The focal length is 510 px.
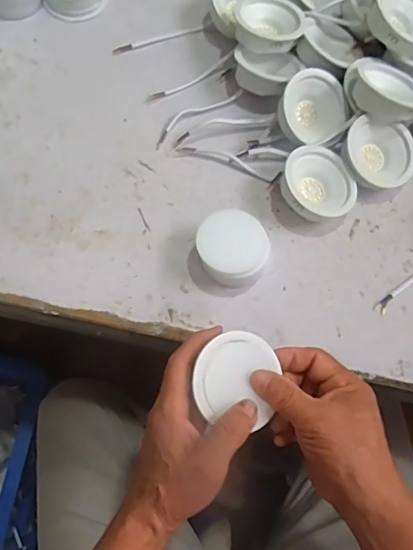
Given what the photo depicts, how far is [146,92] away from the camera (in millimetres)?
541

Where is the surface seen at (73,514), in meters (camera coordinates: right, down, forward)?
(-0.138, 0.249, 0.500)

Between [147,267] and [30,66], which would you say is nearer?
[147,267]

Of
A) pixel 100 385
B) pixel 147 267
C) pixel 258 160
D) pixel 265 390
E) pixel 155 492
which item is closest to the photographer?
pixel 155 492

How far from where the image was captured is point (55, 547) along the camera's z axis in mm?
491

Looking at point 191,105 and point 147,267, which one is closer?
point 147,267

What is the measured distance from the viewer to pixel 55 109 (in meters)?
0.528

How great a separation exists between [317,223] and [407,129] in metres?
0.124

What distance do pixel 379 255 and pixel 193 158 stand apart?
19.8cm

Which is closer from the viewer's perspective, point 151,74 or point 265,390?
point 265,390

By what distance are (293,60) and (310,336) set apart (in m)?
0.285

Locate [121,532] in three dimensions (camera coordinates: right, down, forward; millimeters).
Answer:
(-55, 169, 316)

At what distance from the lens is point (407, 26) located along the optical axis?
1.756 feet

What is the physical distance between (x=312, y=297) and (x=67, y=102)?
1.037 feet

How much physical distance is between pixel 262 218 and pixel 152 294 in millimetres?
129

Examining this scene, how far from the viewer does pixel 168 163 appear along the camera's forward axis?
509mm

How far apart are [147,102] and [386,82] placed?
23.2 cm

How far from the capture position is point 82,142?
0.512m

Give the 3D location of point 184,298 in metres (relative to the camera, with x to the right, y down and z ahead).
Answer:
(-0.020, 0.021, 0.452)

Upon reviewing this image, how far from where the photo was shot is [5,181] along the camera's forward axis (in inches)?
19.20

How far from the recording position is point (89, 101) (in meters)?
0.534

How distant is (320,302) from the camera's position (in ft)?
1.521

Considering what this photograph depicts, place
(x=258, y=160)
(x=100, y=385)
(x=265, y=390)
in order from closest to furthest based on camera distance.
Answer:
1. (x=265, y=390)
2. (x=258, y=160)
3. (x=100, y=385)
